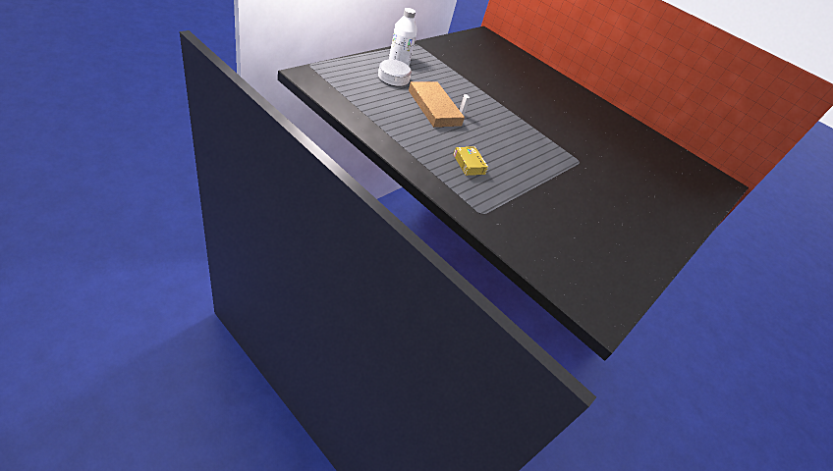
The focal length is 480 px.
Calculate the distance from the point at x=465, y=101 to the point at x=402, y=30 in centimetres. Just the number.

26.8

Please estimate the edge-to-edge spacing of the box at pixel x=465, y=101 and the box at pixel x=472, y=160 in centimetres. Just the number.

15.5

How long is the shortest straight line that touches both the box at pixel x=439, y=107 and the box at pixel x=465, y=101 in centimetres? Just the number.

1.6

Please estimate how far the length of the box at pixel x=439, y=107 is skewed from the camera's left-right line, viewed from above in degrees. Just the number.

67

